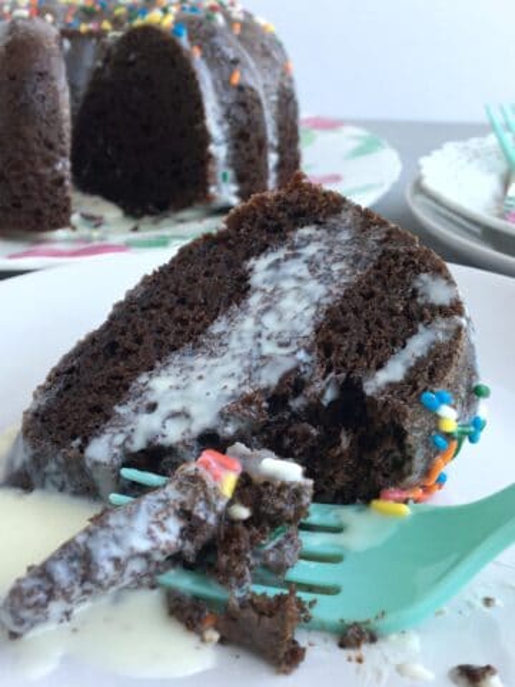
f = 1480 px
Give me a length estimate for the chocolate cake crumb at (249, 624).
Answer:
1.0 in
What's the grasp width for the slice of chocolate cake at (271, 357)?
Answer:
2.4 in
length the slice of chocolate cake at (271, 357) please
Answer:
3.6 in
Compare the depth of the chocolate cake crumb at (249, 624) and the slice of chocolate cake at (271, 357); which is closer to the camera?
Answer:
the chocolate cake crumb
